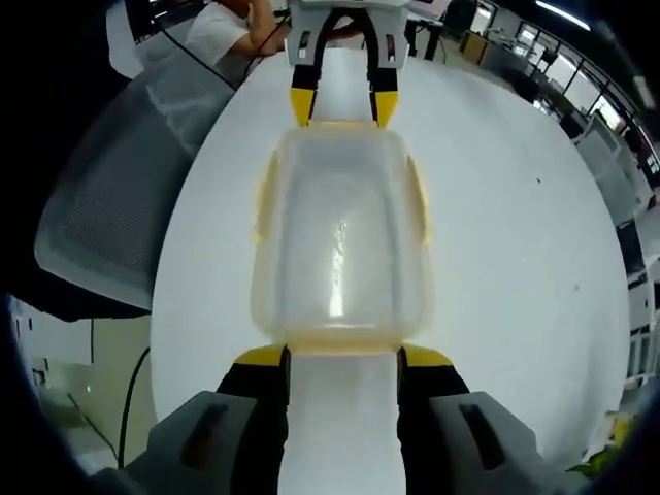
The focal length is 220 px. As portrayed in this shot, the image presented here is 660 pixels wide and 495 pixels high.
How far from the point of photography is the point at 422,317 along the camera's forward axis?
0.185m

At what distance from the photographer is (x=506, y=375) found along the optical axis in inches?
6.21

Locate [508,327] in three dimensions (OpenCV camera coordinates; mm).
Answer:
(190, 85, 178)

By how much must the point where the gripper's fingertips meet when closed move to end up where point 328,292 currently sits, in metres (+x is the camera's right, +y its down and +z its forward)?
(-0.018, -0.025, 0.031)

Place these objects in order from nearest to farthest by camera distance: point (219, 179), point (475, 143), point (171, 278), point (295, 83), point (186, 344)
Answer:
point (295, 83)
point (186, 344)
point (171, 278)
point (219, 179)
point (475, 143)

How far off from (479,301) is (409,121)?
277 millimetres

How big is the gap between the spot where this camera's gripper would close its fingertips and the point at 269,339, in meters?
0.088

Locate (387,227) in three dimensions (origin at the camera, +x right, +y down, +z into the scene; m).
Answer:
(0.043, -0.021, 0.186)

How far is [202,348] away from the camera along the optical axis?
0.550ft

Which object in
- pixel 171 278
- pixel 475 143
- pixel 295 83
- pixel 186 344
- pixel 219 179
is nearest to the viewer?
pixel 295 83

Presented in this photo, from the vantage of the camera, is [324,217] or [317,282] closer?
[317,282]

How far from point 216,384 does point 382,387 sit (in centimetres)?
15.4

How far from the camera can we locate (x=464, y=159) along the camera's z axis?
0.262 meters

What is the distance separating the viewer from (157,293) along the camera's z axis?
0.184 meters

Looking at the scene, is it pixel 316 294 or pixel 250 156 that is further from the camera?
pixel 250 156

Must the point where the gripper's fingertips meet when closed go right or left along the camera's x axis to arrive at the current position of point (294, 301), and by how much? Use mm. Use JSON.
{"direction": "left", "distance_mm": 44}

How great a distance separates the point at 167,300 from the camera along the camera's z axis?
7.16 inches

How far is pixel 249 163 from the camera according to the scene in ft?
0.809

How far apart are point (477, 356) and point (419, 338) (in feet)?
0.240

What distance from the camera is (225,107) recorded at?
306 mm

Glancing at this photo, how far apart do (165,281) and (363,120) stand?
33.7cm

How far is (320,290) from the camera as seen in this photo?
0.523ft

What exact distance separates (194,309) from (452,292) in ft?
0.848

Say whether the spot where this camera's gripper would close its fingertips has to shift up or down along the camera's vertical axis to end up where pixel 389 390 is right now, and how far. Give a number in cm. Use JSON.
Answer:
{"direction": "down", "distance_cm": 6.7}

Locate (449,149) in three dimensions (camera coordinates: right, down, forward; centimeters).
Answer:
(16.3, -15.1, 26.8)

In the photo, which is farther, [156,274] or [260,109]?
[260,109]

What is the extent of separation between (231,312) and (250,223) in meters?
0.094
